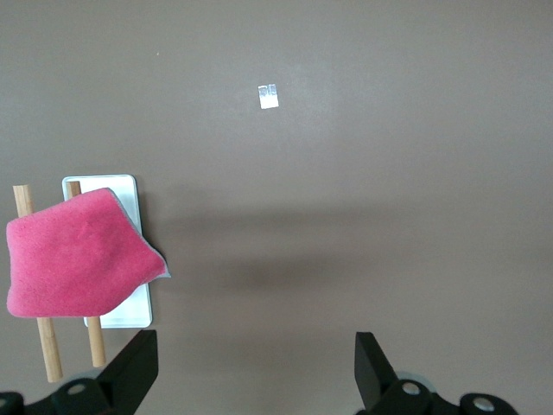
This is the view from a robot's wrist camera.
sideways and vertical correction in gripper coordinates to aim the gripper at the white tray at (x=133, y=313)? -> It's 22.3 centimeters to the left and 13.3 centimeters down in the gripper's frame.
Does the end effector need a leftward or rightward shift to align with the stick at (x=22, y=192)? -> My answer: left.
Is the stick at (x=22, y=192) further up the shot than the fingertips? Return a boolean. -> True.
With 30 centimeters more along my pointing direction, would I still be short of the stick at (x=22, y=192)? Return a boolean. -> False
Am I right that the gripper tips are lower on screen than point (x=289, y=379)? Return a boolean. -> False.
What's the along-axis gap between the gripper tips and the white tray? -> Something like 35.7 centimeters.
